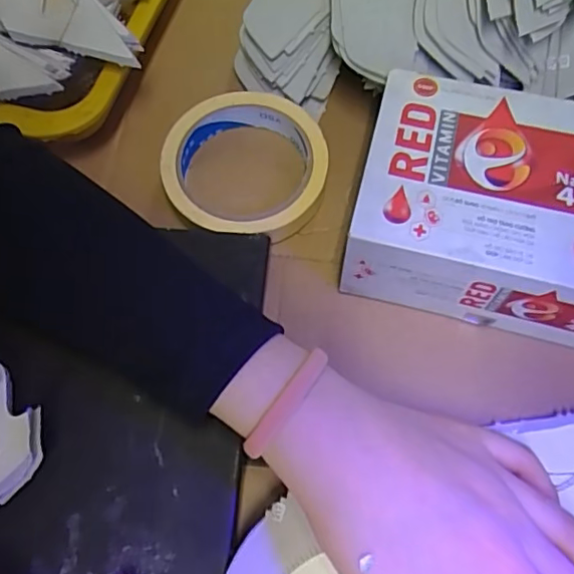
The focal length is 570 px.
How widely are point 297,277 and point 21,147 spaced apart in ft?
0.538

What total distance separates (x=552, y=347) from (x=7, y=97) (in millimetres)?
329

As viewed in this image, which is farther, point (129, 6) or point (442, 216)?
point (129, 6)

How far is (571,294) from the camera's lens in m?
0.261

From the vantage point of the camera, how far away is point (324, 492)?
0.230 m

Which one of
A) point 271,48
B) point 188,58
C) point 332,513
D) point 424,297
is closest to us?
point 332,513

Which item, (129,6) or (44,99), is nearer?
(44,99)

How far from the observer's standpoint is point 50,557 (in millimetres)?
261

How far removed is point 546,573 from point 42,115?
332mm

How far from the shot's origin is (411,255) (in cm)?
26.8

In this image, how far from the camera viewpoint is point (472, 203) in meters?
0.269

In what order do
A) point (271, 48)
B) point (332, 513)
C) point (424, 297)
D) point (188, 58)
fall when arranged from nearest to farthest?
point (332, 513) → point (424, 297) → point (271, 48) → point (188, 58)

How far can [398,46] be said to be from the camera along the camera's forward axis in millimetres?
310

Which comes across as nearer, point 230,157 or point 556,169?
point 556,169

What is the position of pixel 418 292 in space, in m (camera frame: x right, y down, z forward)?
(0.068, 0.001, 0.300)

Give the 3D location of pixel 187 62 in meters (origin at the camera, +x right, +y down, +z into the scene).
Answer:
(-0.072, -0.163, 0.392)

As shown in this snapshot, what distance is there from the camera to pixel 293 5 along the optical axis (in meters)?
0.352

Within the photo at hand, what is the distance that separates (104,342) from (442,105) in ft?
0.695

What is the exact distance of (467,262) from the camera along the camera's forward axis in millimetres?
260

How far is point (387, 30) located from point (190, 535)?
276 mm

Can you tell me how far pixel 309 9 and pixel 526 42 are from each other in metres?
0.134

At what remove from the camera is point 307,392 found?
23.7 centimetres

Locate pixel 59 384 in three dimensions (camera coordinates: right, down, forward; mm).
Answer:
(-113, 47, 287)
